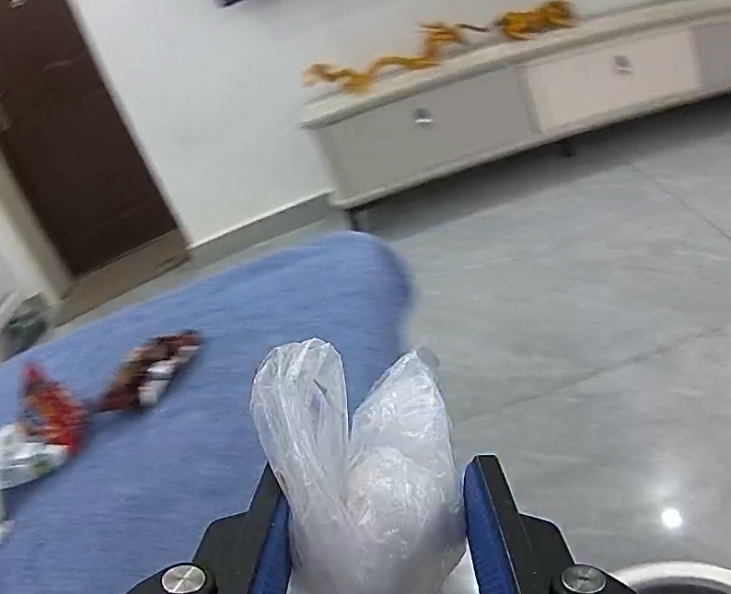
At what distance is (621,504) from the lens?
691mm

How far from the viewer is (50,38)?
214.7 centimetres

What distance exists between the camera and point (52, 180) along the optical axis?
8.153 feet

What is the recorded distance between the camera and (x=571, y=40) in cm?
144.8

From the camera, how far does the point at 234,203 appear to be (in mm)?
1966

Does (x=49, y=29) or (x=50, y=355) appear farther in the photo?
(x=49, y=29)

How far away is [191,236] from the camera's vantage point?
2.034m

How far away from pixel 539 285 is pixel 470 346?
8.80 inches

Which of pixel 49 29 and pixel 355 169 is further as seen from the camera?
pixel 49 29

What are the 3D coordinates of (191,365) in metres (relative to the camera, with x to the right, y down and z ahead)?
(-0.150, 0.058, 0.472)

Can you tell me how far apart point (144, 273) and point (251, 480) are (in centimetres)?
220.4

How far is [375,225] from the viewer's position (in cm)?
177.6

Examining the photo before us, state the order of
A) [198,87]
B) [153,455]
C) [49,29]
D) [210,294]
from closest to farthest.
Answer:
1. [153,455]
2. [210,294]
3. [198,87]
4. [49,29]

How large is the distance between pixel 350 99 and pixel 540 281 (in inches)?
30.67

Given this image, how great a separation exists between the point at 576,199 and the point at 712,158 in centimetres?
45.8

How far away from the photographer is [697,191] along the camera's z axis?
50.63 inches

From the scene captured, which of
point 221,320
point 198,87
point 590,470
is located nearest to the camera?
point 221,320

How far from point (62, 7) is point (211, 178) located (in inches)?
49.38

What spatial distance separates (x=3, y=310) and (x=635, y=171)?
268.8cm

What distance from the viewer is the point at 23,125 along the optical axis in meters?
2.341

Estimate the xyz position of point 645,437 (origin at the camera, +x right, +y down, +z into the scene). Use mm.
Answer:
(423, 210, 767)

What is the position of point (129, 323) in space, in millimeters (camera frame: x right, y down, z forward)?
(-265, 28, 599)
